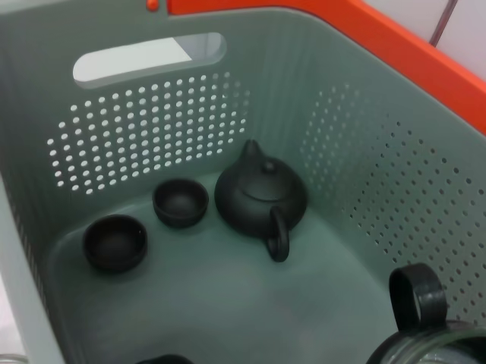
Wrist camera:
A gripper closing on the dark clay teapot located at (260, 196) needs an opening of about 8 cm.
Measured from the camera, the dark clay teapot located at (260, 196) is 39 cm away.
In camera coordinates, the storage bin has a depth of 35 cm.
